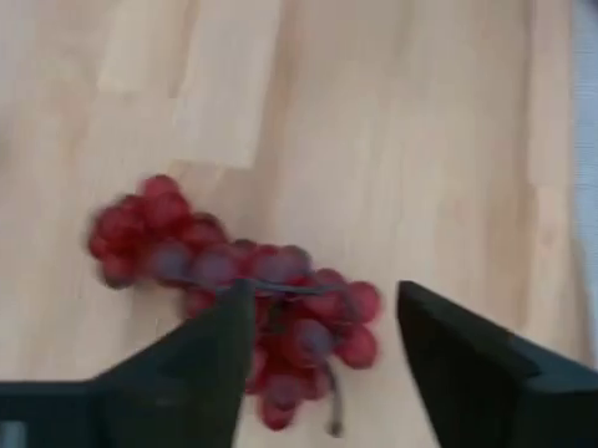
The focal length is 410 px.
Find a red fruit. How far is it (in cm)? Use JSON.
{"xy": [358, 347], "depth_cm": 15.1}
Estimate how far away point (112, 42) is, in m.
0.220
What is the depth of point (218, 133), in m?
0.208
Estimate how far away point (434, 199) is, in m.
0.198
